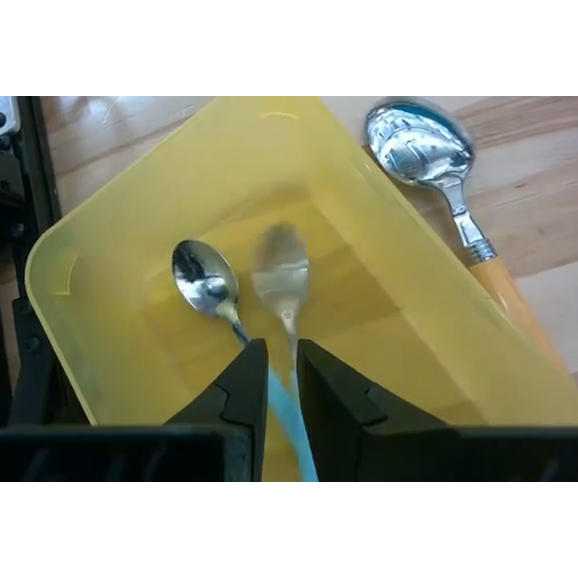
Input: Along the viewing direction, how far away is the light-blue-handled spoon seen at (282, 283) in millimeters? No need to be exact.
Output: 168 mm
